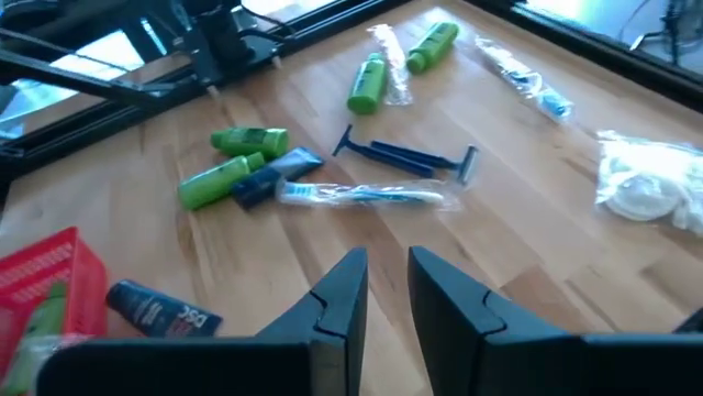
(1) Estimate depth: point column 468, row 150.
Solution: about 35.4 cm
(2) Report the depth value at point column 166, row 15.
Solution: about 79.1 cm
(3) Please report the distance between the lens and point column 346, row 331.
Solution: about 6.0 cm
